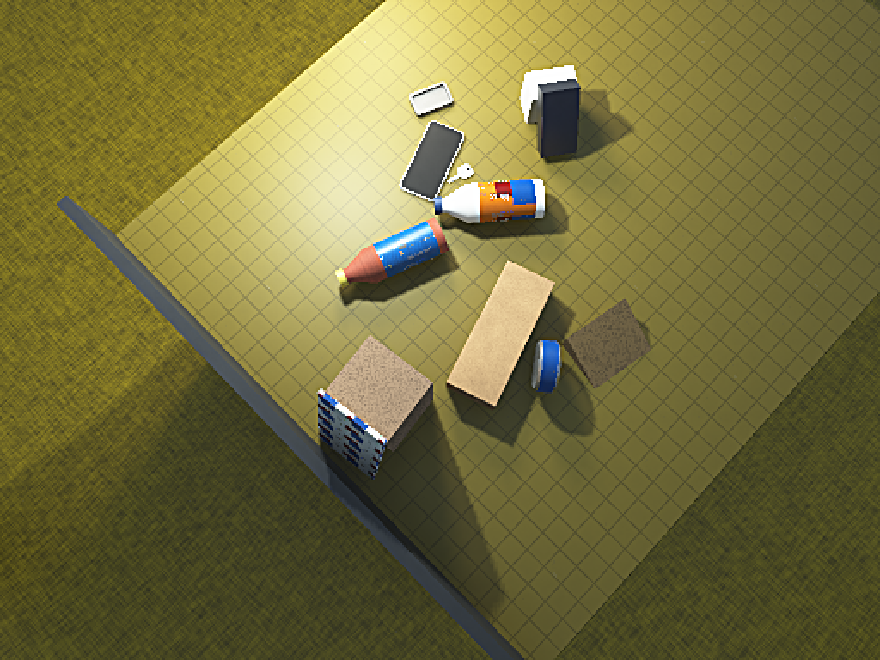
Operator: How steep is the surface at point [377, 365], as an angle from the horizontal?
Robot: ~0°.
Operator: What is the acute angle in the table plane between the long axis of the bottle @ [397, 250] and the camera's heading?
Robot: ~62°.
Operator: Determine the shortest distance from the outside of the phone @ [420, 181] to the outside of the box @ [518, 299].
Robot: ~18 cm.
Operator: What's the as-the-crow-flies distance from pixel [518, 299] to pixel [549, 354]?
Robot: ~11 cm.
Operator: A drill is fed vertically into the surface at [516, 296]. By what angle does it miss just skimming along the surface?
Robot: ~90°.
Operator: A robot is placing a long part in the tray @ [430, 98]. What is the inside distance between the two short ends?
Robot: ~6 cm.
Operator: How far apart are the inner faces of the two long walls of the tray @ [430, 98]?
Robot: ~4 cm.
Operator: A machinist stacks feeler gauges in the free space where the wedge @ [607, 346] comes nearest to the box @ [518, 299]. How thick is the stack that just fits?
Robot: ~6 cm.
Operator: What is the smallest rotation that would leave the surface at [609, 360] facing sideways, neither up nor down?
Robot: ~62°.
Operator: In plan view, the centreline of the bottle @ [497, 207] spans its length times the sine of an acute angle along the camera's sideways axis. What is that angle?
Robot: ~83°.
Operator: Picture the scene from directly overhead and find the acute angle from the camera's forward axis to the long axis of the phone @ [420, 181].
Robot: ~21°.
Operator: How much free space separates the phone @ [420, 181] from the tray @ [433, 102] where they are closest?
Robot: ~2 cm.
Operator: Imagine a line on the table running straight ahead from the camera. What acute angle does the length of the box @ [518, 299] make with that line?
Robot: ~24°.
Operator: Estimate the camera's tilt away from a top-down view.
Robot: ~12°.
